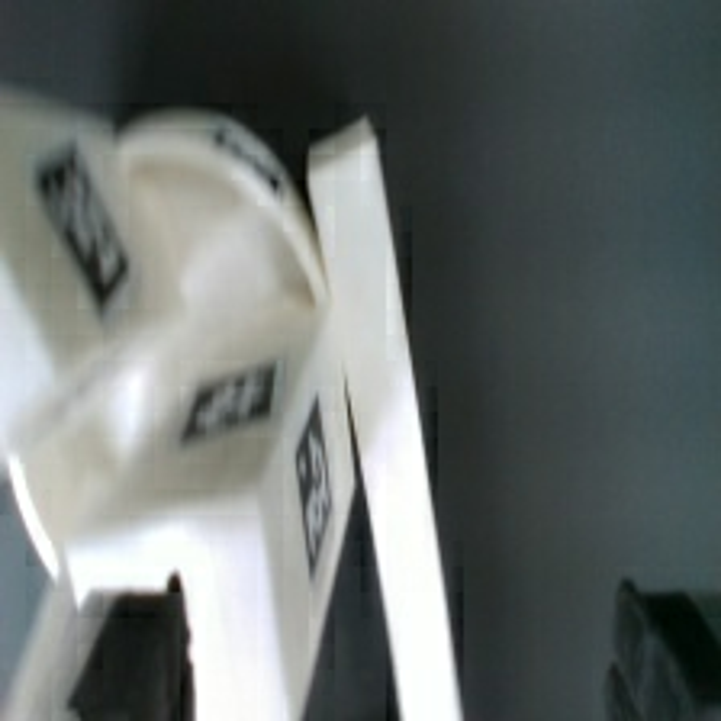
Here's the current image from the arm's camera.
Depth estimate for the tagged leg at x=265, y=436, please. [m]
0.106

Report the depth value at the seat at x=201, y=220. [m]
0.164

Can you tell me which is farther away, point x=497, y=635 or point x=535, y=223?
point x=497, y=635

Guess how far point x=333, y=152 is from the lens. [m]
0.147

